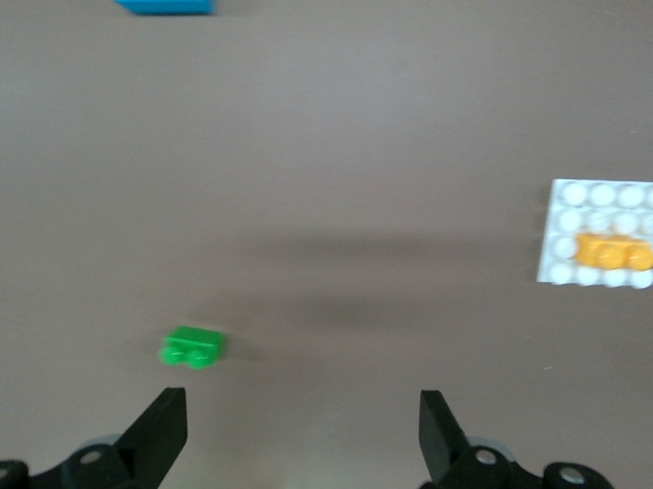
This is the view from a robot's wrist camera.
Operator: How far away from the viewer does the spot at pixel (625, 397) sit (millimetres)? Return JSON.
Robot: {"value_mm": 524}
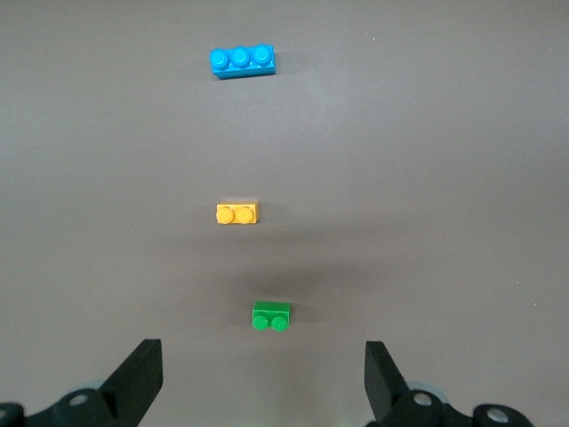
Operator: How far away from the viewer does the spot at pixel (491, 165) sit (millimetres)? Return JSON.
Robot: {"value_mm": 565}
